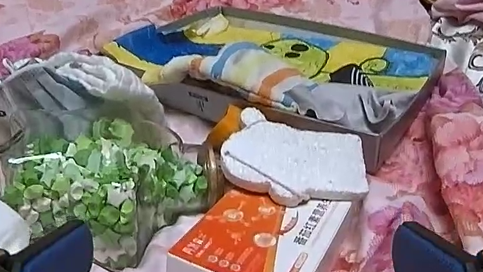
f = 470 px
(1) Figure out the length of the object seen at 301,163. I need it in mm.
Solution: 97
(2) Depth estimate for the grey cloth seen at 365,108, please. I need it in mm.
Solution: 398
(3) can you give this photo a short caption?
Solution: a glass jar of green and white paper pieces lies beside an orange-and-white box and a shallow box of cloth on floral fabric.
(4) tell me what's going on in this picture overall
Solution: a few household things are spread out on pink floral fabric. there's a clear jar on its side filled with green and white bits, an orange-and-white box with a white foam-like piece by it, and a shallow grey box holding colourful fabric. two dark blue gripper tips poke in at the bottom corners.
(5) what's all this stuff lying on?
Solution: pink floral fabric, like a bedspread
